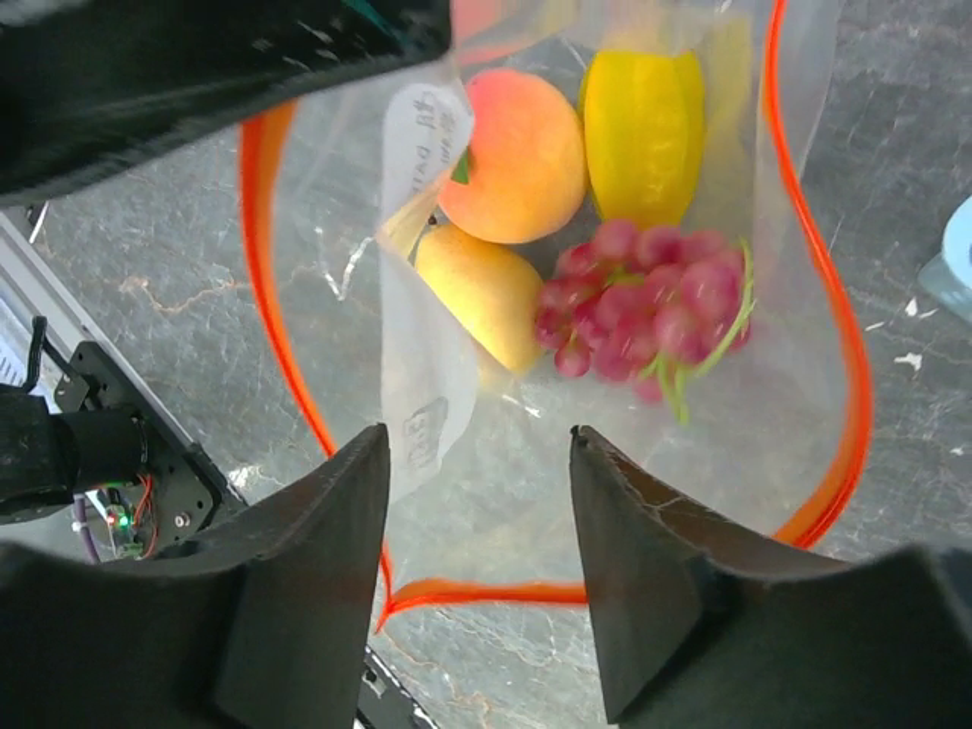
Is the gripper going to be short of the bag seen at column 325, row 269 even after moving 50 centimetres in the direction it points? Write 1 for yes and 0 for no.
0
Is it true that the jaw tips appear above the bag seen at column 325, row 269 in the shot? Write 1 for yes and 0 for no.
0.
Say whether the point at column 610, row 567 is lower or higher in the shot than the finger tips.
The point at column 610, row 567 is lower in the shot.
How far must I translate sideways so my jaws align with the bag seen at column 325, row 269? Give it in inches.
About 4.3 inches left, I think.
